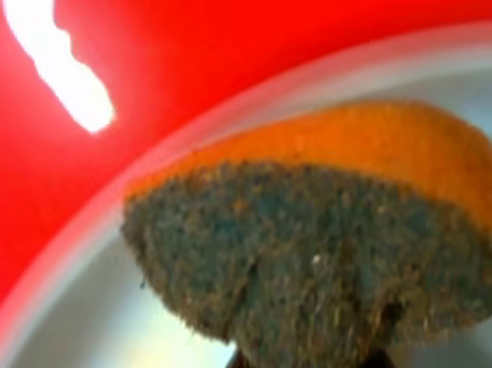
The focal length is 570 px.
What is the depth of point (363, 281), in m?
0.07
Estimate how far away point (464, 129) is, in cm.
8.5
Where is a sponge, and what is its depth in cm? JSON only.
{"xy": [327, 236], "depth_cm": 6.7}
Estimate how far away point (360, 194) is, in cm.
6.7
